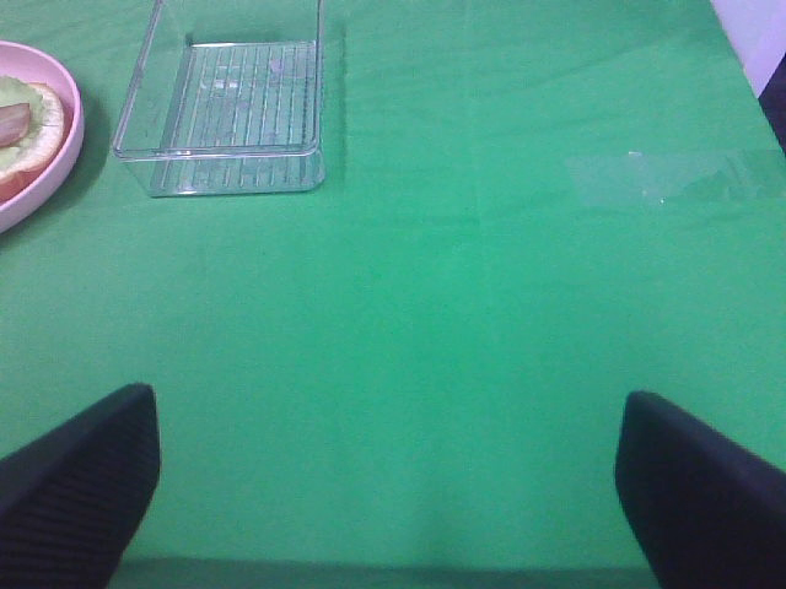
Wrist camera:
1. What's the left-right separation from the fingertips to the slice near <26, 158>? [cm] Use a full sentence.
The left/right displacement of the slice near <26, 158> relative to the tool tip is 24.3 cm left.
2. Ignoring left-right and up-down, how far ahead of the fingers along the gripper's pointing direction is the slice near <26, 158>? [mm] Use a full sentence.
The forward distance from the fingertips along the gripper's axis to the slice near <26, 158> is 327 mm.
